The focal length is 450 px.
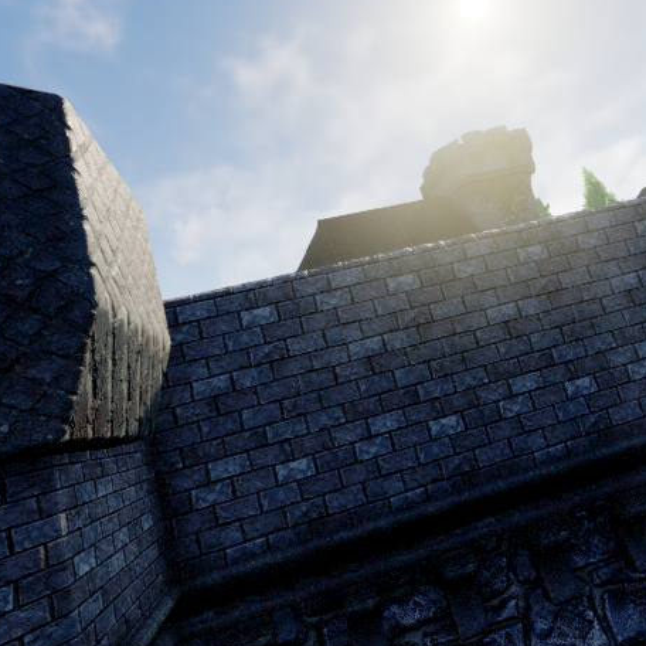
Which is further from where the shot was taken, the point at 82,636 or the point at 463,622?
the point at 463,622

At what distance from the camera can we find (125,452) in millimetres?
3567

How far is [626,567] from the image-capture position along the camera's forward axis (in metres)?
4.66

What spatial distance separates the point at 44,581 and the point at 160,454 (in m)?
1.84

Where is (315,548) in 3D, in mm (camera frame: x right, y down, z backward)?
(-58, 1994, -4005)

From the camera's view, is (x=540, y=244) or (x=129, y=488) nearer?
(x=129, y=488)

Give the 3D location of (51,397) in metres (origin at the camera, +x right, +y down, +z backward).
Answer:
(-1.22, 0.34, -2.11)

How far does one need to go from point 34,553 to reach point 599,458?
4.63 m

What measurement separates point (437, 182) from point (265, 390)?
4000 centimetres

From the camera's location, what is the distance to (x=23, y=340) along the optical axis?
7.09ft

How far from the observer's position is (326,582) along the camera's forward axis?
4065mm

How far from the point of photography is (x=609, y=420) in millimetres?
4487

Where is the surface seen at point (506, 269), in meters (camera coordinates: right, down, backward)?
(1.98, -0.57, -4.78)

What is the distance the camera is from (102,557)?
9.21 ft

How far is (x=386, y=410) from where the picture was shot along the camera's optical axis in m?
4.37

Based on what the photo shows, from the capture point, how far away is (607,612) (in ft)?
14.9

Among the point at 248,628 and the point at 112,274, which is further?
the point at 248,628

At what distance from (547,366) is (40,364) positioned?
4.36m

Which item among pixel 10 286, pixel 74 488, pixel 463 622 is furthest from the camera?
pixel 463 622

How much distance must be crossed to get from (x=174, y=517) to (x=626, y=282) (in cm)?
519

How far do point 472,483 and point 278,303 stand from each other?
8.40 feet

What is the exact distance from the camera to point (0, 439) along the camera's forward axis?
2063 mm

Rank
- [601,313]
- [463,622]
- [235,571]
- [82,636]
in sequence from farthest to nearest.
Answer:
[601,313]
[463,622]
[235,571]
[82,636]
